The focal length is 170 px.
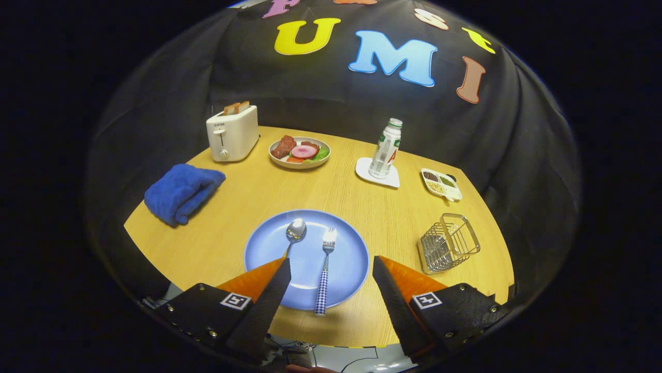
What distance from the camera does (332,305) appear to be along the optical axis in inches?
7.37

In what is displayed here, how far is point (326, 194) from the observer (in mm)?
405

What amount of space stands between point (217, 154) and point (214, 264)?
0.373 metres

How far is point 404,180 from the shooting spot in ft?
1.695

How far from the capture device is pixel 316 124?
2.188ft

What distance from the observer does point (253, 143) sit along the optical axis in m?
0.515

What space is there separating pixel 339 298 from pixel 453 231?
0.341 meters

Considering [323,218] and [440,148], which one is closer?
[323,218]

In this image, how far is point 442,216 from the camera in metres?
0.260

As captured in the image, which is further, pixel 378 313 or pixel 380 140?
pixel 380 140

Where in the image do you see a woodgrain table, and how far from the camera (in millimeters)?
[227,216], 302 millimeters

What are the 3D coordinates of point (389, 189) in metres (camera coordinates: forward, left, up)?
(0.462, -0.152, 0.013)

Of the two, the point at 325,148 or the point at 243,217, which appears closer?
the point at 243,217

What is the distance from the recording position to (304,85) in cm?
54.2

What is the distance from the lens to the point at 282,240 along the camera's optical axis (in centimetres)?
27.6

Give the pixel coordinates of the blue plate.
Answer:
(351,253)

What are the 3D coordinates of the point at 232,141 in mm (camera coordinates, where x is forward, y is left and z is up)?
(393, 291, 169)

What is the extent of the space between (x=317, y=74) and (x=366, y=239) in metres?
0.669

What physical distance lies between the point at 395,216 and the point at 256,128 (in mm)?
549
